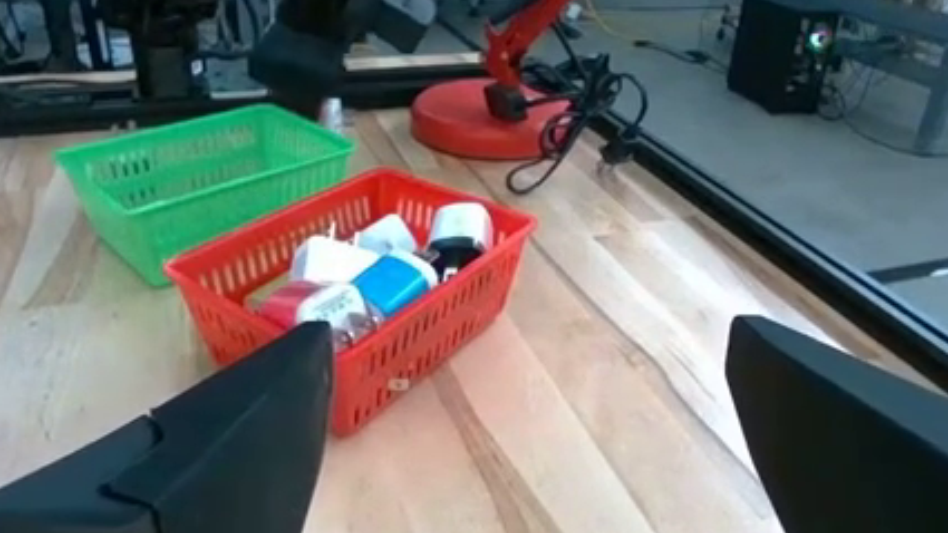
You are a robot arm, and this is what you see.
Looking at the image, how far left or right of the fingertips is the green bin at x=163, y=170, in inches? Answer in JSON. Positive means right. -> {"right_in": -8.8}
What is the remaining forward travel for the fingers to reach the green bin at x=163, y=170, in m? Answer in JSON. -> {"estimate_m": 0.371}
